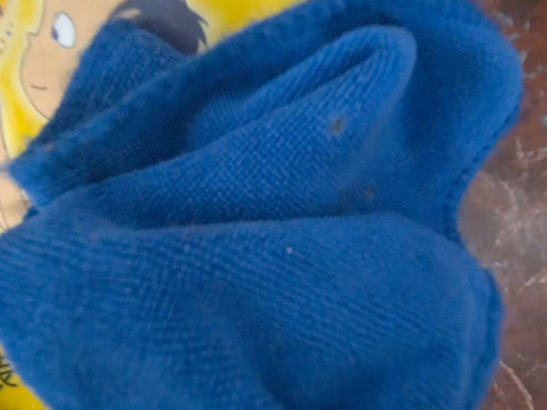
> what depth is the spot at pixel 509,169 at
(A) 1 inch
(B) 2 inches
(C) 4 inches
C
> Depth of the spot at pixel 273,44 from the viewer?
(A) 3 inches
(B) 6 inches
A
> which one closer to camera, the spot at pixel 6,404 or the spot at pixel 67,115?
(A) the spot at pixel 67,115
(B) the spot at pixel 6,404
A
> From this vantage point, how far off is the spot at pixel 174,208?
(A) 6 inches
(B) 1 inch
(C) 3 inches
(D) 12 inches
C
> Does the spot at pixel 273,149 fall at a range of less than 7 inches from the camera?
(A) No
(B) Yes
B
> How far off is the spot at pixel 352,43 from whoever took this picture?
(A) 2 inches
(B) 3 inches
B
